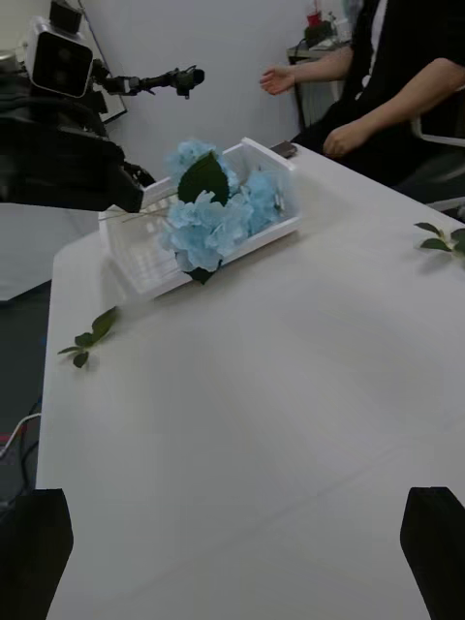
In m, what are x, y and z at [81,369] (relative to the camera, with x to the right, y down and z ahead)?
(-0.243, 0.097, 0.635)

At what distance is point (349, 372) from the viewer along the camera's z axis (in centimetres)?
46.7

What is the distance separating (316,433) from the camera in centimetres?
42.3

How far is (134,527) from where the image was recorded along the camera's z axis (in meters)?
0.410

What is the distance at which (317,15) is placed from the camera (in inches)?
80.09

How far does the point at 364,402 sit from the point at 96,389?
390 millimetres

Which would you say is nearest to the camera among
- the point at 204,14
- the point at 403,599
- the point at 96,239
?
the point at 403,599

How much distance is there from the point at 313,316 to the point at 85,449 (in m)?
0.365

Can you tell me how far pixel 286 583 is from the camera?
331 millimetres

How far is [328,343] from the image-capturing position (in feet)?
1.670

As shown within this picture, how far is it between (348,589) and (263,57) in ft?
8.465

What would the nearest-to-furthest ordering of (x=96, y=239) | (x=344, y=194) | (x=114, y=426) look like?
(x=114, y=426), (x=344, y=194), (x=96, y=239)

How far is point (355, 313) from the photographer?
21.00 inches

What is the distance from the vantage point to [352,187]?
2.562 feet

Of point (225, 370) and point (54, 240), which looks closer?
point (225, 370)

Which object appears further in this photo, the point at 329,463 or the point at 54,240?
the point at 54,240

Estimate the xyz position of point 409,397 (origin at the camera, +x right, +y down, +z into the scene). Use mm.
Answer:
(201, 96, 419)

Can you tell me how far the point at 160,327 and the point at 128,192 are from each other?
0.352m

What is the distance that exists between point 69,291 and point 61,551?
82.4cm

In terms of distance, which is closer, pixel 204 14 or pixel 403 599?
pixel 403 599

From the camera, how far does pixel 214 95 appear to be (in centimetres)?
225.7

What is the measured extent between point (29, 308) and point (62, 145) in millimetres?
2461

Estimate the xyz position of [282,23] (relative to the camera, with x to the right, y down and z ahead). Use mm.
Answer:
(314, -1648, 2155)
